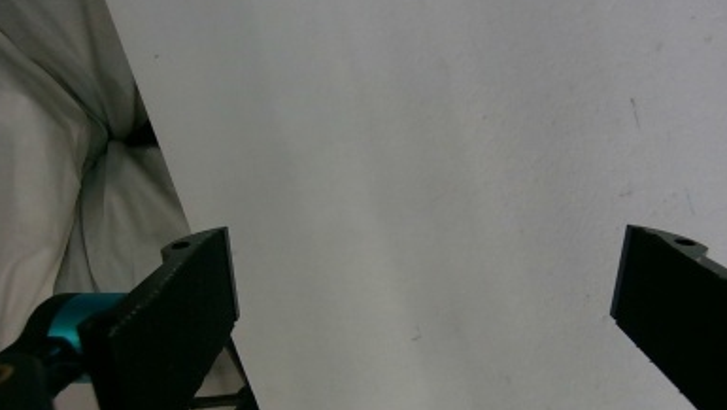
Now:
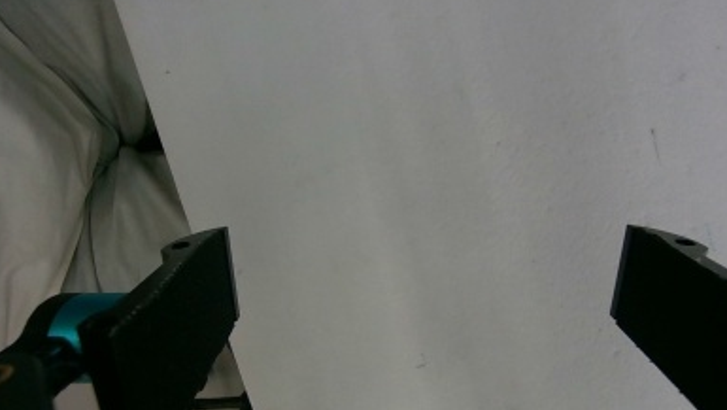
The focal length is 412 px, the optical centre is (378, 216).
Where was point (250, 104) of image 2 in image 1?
[240, 87]
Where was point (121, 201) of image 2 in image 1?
[112, 194]
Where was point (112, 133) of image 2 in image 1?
[100, 127]
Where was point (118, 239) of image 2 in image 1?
[110, 232]
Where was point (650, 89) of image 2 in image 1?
[629, 60]
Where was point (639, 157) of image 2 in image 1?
[620, 126]
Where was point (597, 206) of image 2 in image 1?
[581, 175]
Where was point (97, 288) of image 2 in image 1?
[91, 282]
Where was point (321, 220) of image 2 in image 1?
[314, 198]
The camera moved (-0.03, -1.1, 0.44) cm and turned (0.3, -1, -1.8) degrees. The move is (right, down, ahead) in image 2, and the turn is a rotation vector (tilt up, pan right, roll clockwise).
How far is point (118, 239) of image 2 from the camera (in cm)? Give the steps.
Match in image 1: (110, 232)
Lens distortion: small
With the camera's turn undone = (110, 232) rotated by (-0.3, 1, 1.8) degrees = (120, 226)
Disparity in y = 226 - 239 = -13 px
Pixels from centre = 226 - 216 = 10 px
Depth = (focal length * move down - pixels from centre * move ahead) / disparity = (412 * (-1.1) - 10 * 0.44) / (-13) = (-453.2 - 4.4) / (-13) = -457.6 / (-13) = 35.2 cm
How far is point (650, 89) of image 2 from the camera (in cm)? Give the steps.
Match in image 1: (629, 60)
Lens distortion: small
With the camera's turn undone = (629, 60) rotated by (-0.3, 1, 1.8) degrees = (643, 69)
Disparity in y = 69 - 89 = -20 px
Pixels from centre = 69 - 216 = -147 px
Depth = (focal length * move down - pixels from centre * move ahead) / disparity = (412 * (-1.1) - (-147) * 0.44) / (-20) = (-453.2 - (-64.68)) / (-20) = -388.52 / (-20) = 19.4 cm
